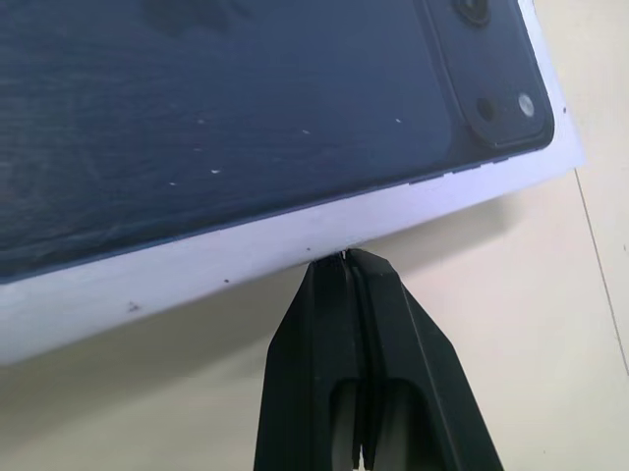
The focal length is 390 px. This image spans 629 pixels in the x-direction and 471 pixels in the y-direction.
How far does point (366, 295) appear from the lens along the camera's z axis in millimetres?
73

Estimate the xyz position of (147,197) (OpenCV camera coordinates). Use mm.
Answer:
(-29, -7, 69)

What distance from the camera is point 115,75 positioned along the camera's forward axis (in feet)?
0.228

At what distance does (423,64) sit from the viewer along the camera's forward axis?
10.9 cm

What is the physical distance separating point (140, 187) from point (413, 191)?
0.204ft

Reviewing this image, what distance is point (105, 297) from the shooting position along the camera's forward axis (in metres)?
0.064

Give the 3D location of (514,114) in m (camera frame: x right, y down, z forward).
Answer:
(0.065, -0.039, 0.122)

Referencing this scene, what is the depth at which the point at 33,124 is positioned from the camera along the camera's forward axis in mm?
64

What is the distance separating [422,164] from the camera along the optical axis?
100 millimetres

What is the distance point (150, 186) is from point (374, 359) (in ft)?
0.162

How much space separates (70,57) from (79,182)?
2.2 centimetres

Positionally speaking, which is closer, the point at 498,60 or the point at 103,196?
the point at 103,196

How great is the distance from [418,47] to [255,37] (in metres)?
0.051

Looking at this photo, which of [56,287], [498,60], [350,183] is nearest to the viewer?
[56,287]

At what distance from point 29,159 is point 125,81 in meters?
0.021

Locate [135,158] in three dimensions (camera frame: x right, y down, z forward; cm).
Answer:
(-3.1, -1.4, 6.9)

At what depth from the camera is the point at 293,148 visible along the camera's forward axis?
3.27 inches

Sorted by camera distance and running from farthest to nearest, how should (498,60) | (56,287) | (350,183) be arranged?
(498,60) → (350,183) → (56,287)

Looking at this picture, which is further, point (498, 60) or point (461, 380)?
point (498, 60)

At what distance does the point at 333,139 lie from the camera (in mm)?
89

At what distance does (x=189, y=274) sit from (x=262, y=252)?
1.4 centimetres

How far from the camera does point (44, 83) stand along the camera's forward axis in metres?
0.065
